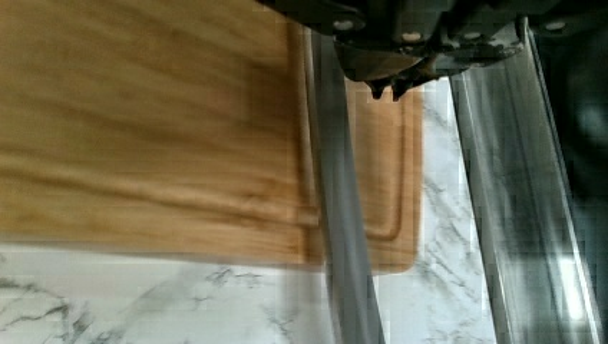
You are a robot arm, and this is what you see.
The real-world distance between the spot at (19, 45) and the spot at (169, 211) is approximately 68 mm.
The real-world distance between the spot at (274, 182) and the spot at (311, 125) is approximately 30 mm.
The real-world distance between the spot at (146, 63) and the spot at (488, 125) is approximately 250 mm.
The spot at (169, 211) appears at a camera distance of 151 mm.
